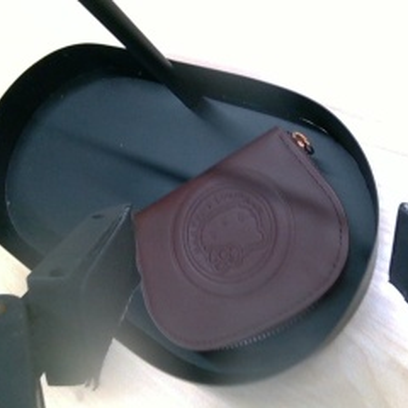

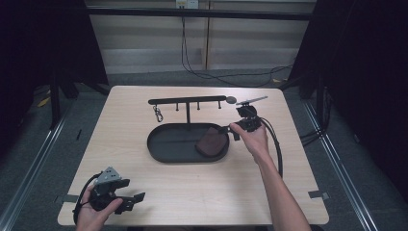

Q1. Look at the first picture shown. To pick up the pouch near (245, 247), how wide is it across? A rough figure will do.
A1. About 11 centimetres.

